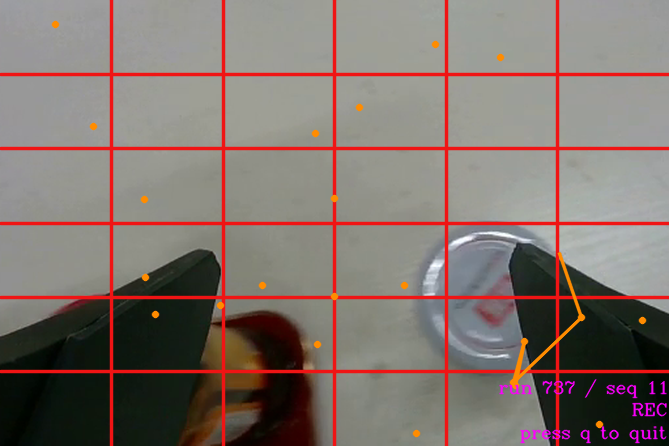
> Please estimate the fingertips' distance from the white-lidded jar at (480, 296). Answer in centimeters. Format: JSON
{"answer_cm": 7.6}
